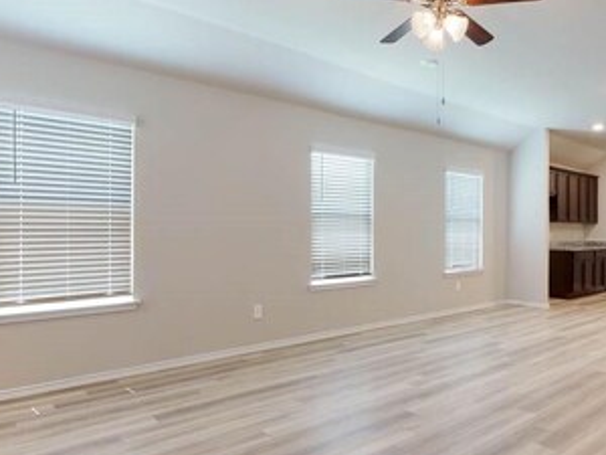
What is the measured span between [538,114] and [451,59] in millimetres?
2448

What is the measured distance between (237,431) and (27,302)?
208 centimetres

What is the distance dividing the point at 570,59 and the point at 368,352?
332 cm

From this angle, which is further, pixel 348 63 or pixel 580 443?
pixel 348 63

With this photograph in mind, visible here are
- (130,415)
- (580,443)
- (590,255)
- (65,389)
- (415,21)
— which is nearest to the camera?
(580,443)

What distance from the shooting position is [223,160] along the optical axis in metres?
5.04

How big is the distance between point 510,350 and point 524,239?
10.8 ft

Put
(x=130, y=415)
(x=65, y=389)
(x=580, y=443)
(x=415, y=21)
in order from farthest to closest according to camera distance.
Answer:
(x=65, y=389), (x=130, y=415), (x=415, y=21), (x=580, y=443)

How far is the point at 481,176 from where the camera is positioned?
7.28 metres

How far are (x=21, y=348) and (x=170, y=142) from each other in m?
1.95

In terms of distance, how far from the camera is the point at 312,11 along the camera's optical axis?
12.5ft

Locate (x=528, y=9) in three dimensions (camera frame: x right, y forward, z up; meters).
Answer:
(1.60, 3.40, 1.54)

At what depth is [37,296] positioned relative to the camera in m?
4.27

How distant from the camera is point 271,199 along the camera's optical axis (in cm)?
531

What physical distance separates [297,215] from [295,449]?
306 cm

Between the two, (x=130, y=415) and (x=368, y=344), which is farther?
(x=368, y=344)

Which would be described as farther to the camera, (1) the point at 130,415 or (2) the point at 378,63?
(2) the point at 378,63

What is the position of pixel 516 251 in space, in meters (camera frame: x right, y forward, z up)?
(3.39, 7.41, -0.37)

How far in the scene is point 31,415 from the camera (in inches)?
144

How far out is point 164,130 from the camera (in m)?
4.78

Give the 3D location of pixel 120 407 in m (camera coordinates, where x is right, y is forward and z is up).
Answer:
(-1.17, 3.68, -1.23)

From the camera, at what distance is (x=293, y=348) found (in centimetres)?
517

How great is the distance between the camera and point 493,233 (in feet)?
24.4
